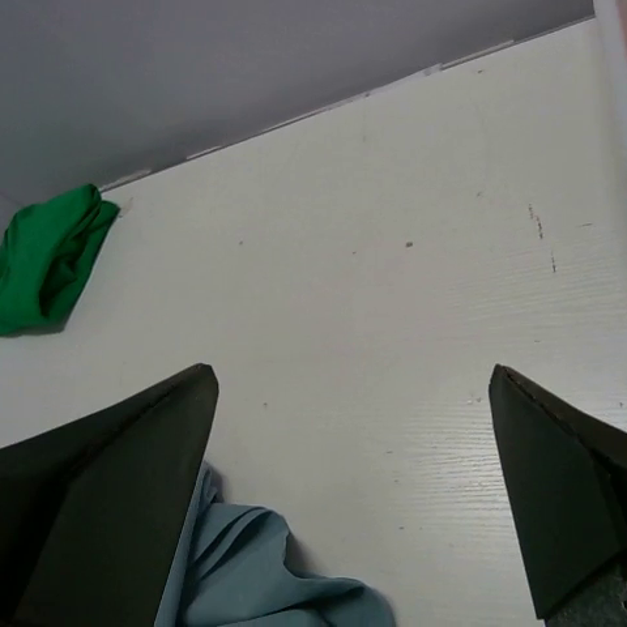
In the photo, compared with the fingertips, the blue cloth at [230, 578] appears lower.
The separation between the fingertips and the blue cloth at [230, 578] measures 0.288 m.
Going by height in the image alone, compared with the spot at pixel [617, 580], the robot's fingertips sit higher.
